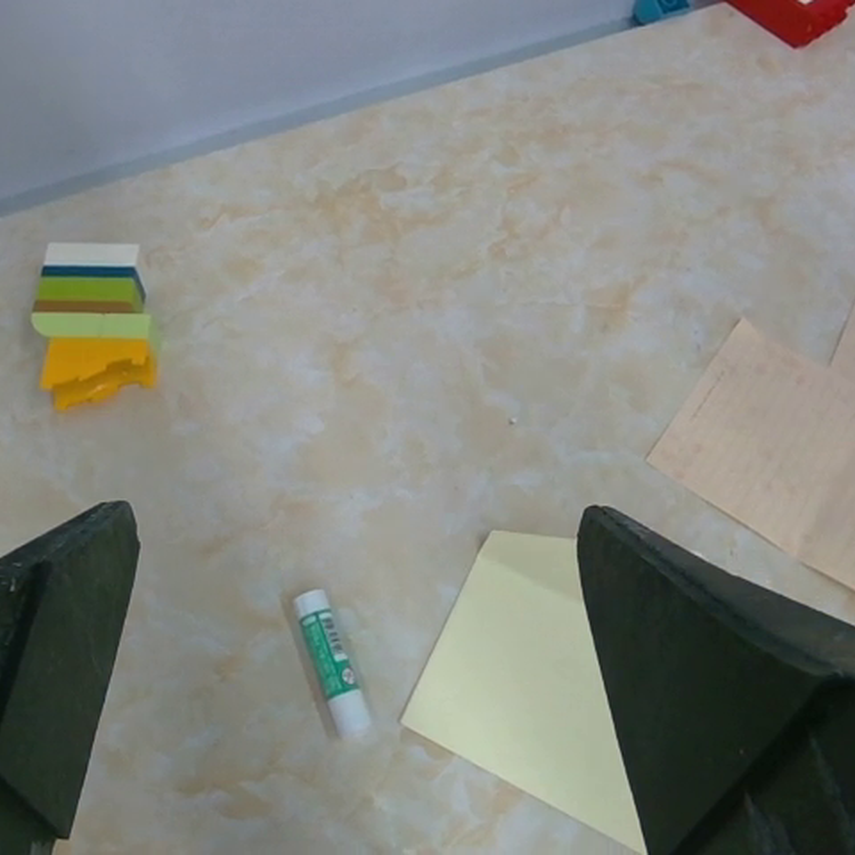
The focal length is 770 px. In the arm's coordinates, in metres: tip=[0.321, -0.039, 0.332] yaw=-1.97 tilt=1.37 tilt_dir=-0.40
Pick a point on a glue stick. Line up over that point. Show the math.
Glue stick: pixel (314, 615)
Where the gripper would land: (362, 735)
Offset right in the image ≈ -0.027 m
Offset up in the image ≈ 0.062 m
Image right, in the arm's axes = (cos(yaw), sin(yaw)) = (cos(-1.97), sin(-1.97)) = (-0.389, -0.921)
Image up, in the arm's axes = (-sin(yaw), cos(yaw)) = (0.921, -0.389)
Move = offset right · image right + offset up · image up = -0.027 · (-0.389, -0.921) + 0.062 · (0.921, -0.389) = (0.068, 0.001) m
Target = tip + move = (0.321, -0.039) + (0.068, 0.001) = (0.389, -0.038) m
Length of the move = √(0.068² + 0.001²) = 0.068 m
Lined up to begin with (within 0.02 m)? 0.068 ≥ 0.02, so no
